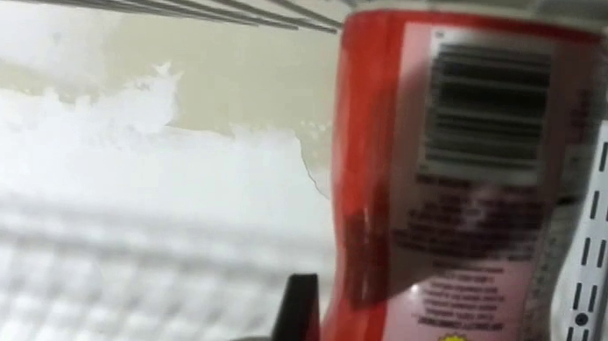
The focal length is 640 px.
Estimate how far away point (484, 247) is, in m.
0.152
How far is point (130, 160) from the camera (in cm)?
49.2
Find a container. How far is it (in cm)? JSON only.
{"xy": [465, 226], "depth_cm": 15.1}
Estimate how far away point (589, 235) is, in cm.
43.1
